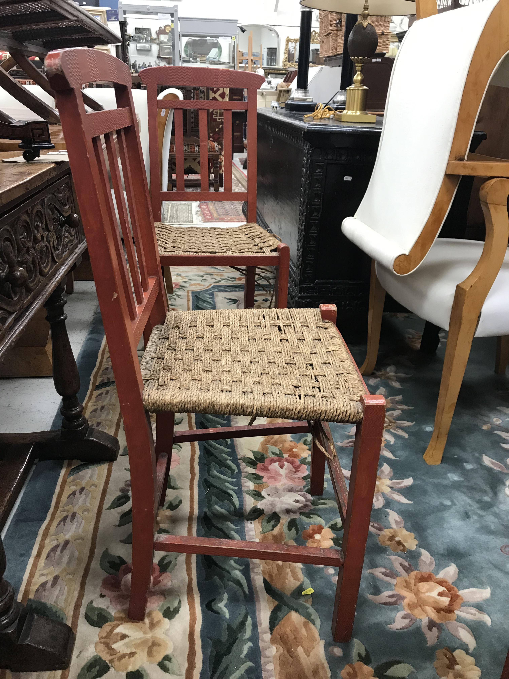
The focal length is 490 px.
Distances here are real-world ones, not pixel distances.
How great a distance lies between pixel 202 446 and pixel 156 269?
0.61m

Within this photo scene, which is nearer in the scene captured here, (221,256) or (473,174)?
(473,174)

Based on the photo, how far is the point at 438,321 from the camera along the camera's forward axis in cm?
131

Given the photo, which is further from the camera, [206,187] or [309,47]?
[309,47]

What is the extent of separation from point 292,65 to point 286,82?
397 centimetres

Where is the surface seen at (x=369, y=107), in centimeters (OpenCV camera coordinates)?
(70, -140, 294)

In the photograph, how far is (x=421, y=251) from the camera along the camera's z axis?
3.96 ft

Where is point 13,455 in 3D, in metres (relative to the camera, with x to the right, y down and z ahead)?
(-0.62, 0.30, 1.24)

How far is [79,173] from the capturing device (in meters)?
0.61

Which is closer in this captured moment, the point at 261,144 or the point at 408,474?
the point at 408,474

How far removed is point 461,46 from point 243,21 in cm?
935

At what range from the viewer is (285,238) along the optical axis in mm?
2225

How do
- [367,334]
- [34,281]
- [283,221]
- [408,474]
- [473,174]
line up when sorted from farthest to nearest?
[283,221]
[367,334]
[408,474]
[473,174]
[34,281]

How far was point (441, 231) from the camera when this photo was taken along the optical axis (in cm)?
189

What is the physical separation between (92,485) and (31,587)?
298mm

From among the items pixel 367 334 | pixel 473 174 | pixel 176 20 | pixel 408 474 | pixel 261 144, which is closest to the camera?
pixel 473 174

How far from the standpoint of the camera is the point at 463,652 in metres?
0.89

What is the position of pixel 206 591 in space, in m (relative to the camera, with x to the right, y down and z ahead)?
(-0.10, 0.51, 0.98)

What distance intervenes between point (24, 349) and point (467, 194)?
1.69m

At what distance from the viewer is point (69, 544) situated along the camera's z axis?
1.08 metres

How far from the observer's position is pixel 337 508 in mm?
1214

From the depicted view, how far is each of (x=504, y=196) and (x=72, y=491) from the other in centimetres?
127

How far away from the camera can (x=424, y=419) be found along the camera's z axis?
157 centimetres
